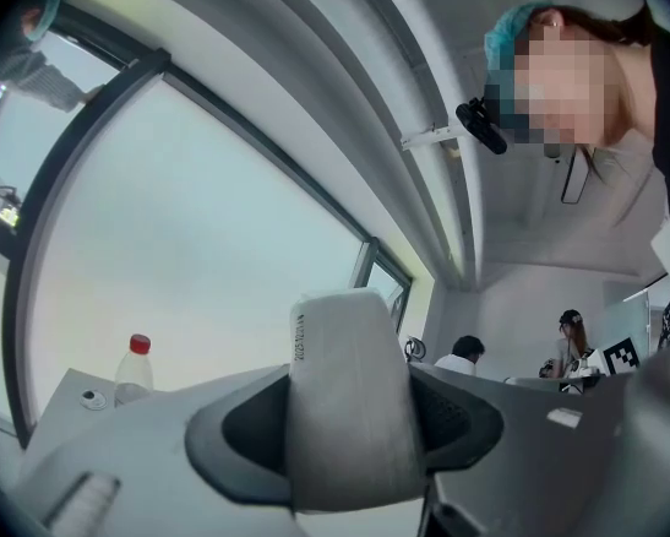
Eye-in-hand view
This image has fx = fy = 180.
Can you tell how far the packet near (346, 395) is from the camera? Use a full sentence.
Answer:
From the lens, the packet near (346, 395) is about 3.1 inches away.
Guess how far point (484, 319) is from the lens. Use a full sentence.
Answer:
From where the picture was taken, point (484, 319) is about 85.0 inches away.
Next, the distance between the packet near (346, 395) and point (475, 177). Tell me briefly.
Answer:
Straight-line distance, the packet near (346, 395) to point (475, 177): 46.0 inches.
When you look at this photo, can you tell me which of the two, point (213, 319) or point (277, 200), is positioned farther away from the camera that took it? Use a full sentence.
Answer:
Comparing point (277, 200) and point (213, 319), the more distant object is point (277, 200).
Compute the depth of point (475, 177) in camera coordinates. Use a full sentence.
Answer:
The range from the camera to point (475, 177) is 30.9 inches.
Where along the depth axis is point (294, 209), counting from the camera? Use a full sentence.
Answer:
Point (294, 209) has a depth from the camera of 40.1 inches.
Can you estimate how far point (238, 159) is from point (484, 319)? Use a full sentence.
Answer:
The segment joining point (484, 319) and point (238, 159) has a length of 127.3 inches.
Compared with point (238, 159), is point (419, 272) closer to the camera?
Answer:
nope
